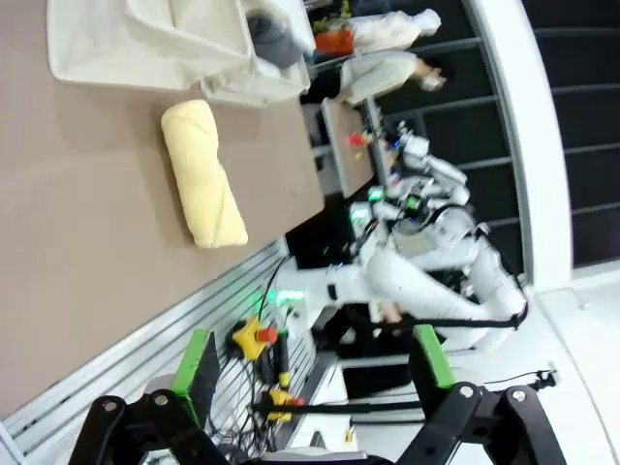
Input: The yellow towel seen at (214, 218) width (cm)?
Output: Somewhere near 6.9 centimetres.
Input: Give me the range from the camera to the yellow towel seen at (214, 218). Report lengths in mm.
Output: Its depth is about 477 millimetres.
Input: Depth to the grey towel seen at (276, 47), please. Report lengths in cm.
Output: The camera is 63.3 centimetres from the grey towel seen at (276, 47).
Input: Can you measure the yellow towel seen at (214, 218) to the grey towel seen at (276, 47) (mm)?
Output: 393 millimetres
